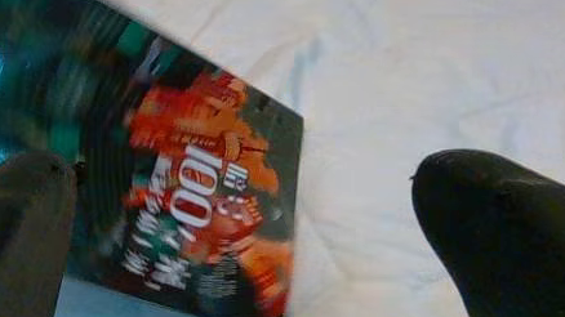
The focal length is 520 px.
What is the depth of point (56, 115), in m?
0.223
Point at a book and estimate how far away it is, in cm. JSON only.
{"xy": [183, 156], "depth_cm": 24.9}
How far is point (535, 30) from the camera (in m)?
0.396
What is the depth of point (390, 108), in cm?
34.4
